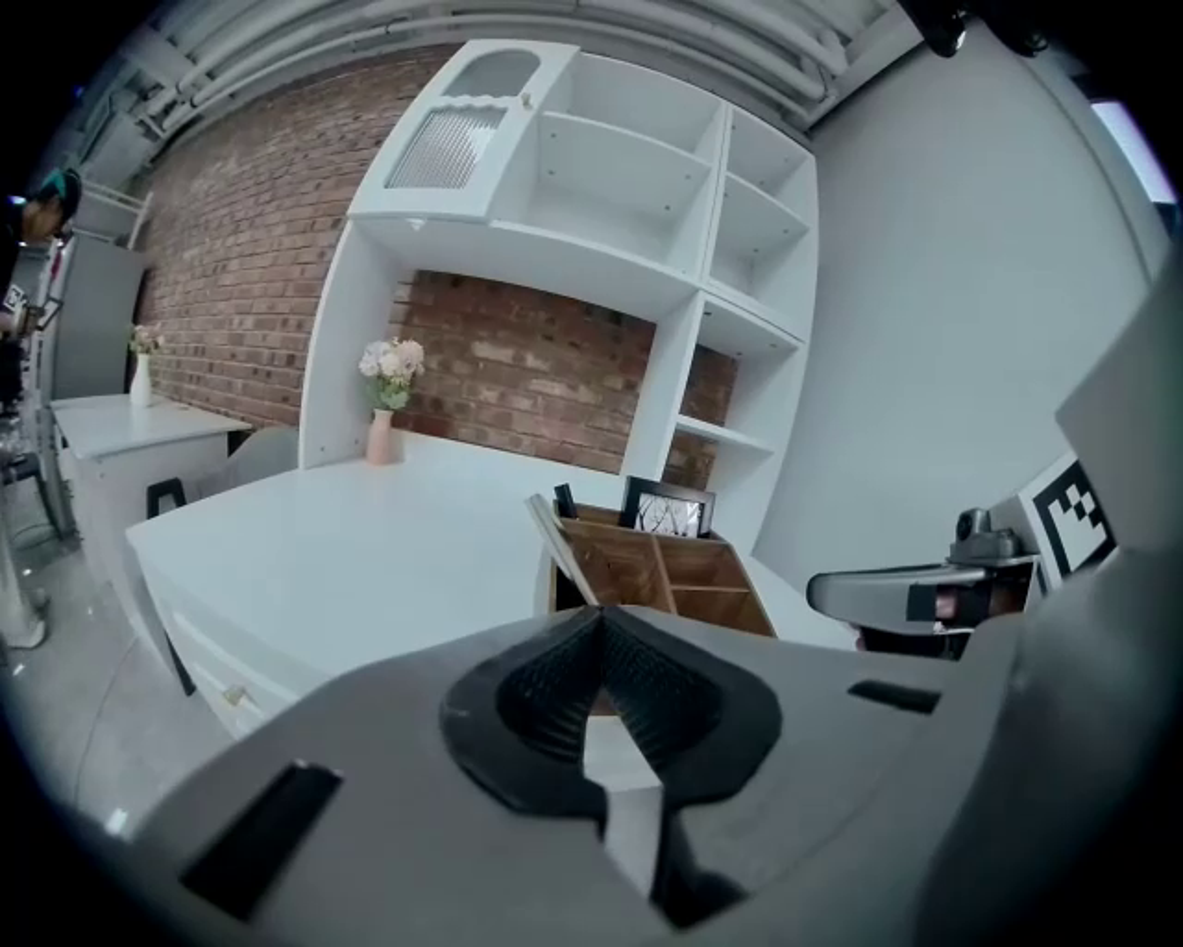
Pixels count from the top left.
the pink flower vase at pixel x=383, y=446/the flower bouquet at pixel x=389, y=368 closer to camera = the flower bouquet
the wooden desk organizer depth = 11.2 inches
